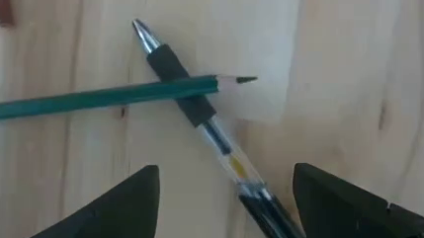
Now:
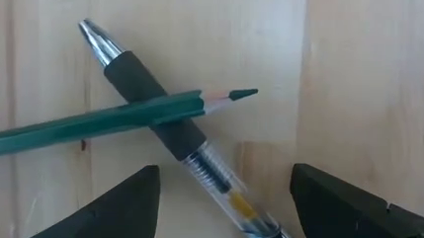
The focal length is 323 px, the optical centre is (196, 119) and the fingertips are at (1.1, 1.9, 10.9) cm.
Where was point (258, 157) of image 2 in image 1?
[252, 132]
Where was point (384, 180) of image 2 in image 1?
[346, 158]
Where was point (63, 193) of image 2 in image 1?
[103, 146]
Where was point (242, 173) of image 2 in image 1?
[240, 142]
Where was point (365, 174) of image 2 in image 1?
[331, 150]
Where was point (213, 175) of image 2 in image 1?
[219, 140]
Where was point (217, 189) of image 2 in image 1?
[221, 150]
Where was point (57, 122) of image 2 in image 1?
[105, 91]
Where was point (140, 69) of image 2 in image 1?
[173, 57]
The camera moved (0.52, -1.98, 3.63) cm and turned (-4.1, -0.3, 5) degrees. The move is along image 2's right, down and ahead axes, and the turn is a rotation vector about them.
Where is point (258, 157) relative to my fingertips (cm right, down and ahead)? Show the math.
Same point in image 1: (252, 132)
Lens distortion: small
With the camera's turn undone = (252, 132) rotated by (4.1, 0.3, -5) degrees = (254, 104)
Parallax in y = 104 − 157 = -53 px
Pixels from centre = 104 − 119 = -15 px
Depth = (focal length × move down − pixels from centre × move ahead) / parallax = (323 × (-1.98) − (-15) × 3.63) / (-53) = (-639.54 − (-54.45)) / (-53) = -585.09 / (-53) = 11.0 cm
Right of the camera = (x − centre x) × depth / focal length = (258 − 196) × 11.0 / 323 = 2.1 cm
Down from the camera = (y − centre y) × depth / focal length = (157 − 119) × 11.0 / 323 = 1.3 cm
From the fingertips = (right, down, depth) − fingertips = (2.1, 1.3, 11.0) − (1.1, 1.9, 10.9) = (1.0, -0.6, 0.1) cm
Between the fingers? yes
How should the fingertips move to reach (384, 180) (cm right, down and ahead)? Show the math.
Same point in image 1: (346, 158)
Lens distortion: small
With the camera's turn undone = (346, 158) rotated by (4.1, 0.3, -5) degrees = (349, 122)
Parallax in y = 122 − 180 = -58 px
Pixels from centre = 122 − 119 = 3 px
Depth = (focal length × move down − pixels from centre × move ahead) / parallax = (323 × (-1.98) − 3 × 3.63) / (-58) = (-639.54 − 10.89) / (-58) = -650.43 / (-58) = 11.2 cm
Right of the camera = (x − centre x) × depth / focal length = (384 − 196) × 11.2 / 323 = 6.5 cm
Down from the camera = (y − centre y) × depth / focal length = (180 − 119) × 11.2 / 323 = 2.1 cm
From the fingertips = (right, down, depth) − fingertips = (6.5, 2.1, 11.2) − (1.1, 1.9, 10.9) = (5.4, 0.2, 0.3) cm
Between the fingers? no
